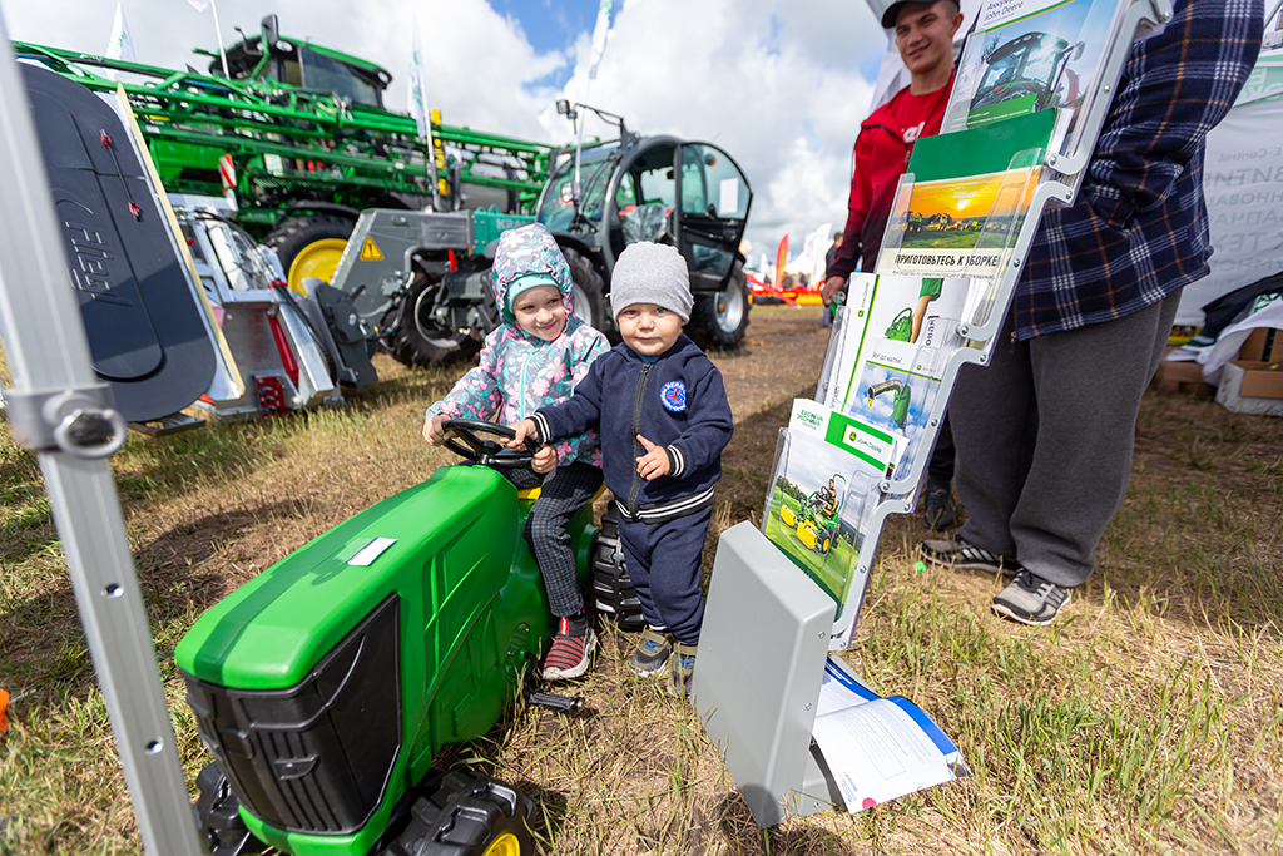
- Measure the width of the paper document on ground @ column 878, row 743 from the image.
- about 20.2 centimetres
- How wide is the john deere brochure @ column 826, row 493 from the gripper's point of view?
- about 17.6 centimetres
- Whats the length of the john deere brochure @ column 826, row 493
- about 32.6 centimetres
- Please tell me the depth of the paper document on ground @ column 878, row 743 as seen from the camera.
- about 98.4 centimetres
